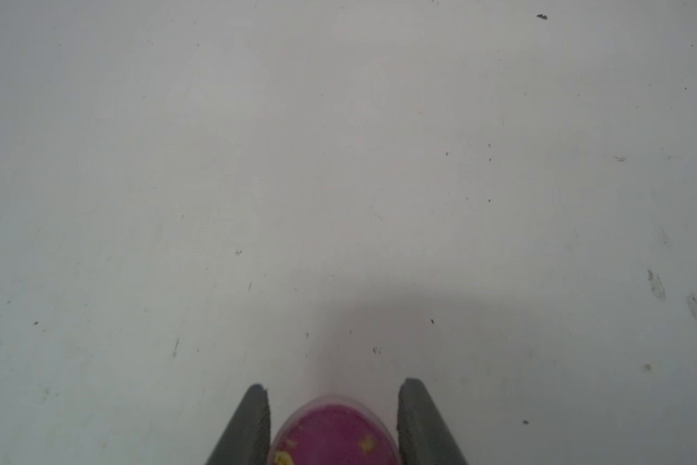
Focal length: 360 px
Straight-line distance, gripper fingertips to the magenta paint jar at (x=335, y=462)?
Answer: About 0.5 in.
